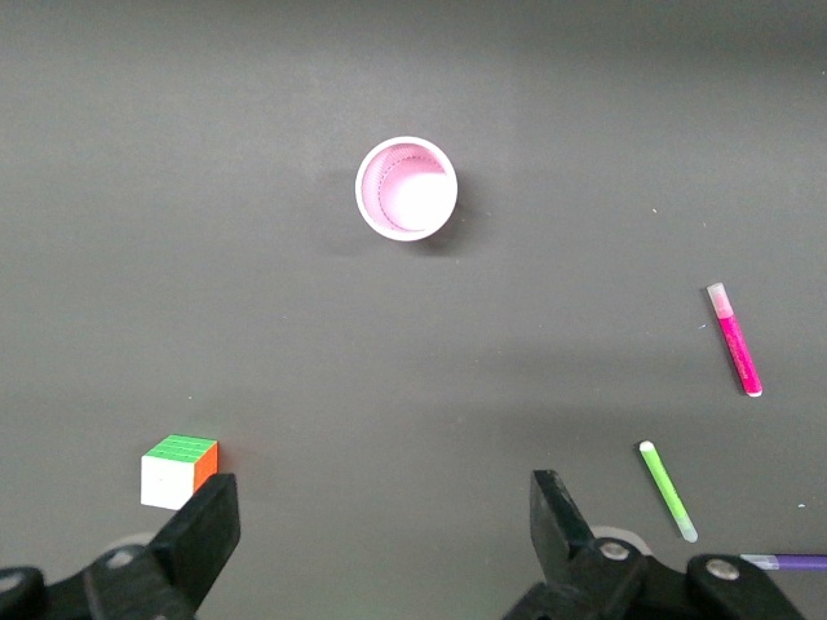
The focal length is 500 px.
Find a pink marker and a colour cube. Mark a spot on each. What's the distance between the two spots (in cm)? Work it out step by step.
Pink marker: pixel (733, 339), depth: about 52.6 cm
Colour cube: pixel (178, 472), depth: about 55.4 cm
Gap across the image: about 61.8 cm
Depth gap = 55.4 - 52.6 = 2.8 cm
Distance = sqrt(gap across the image^2 + depth gap^2) = sqrt(61.8^2 + 2.8^2) = 61.9 cm
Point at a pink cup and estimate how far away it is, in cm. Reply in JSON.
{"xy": [406, 189], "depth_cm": 51.9}
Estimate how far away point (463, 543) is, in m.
0.601
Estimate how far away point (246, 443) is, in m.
0.600
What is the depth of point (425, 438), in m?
0.581
